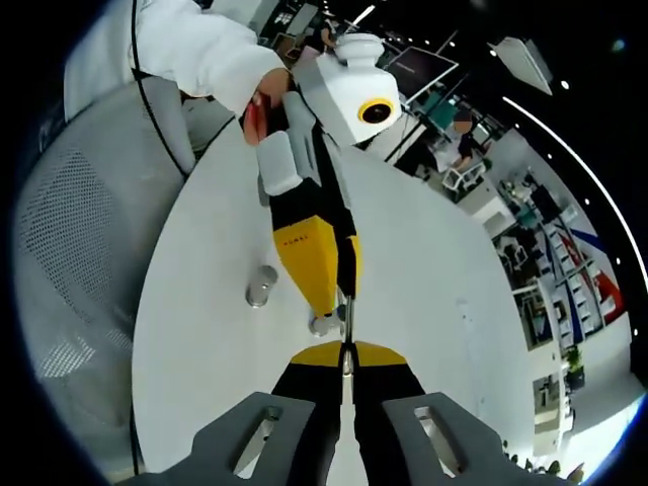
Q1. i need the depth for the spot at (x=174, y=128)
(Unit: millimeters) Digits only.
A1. 200

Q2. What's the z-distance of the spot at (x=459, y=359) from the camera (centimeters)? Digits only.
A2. 34.0

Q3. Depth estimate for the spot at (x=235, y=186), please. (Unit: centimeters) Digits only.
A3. 29.1

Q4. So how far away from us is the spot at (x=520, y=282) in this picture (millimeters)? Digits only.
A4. 3286

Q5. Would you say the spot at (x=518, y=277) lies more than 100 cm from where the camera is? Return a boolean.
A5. true

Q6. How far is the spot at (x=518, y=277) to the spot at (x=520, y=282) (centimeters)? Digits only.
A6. 12.8

